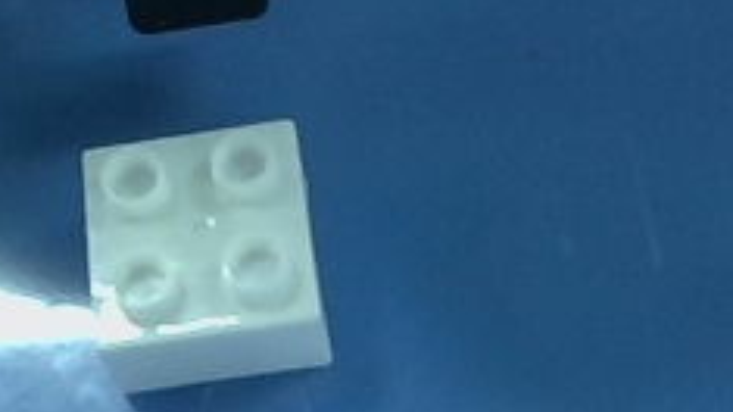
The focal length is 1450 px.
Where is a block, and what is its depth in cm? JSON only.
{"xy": [204, 263], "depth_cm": 20.5}
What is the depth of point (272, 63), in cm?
24.3
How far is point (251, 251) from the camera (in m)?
0.205
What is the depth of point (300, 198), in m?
0.208
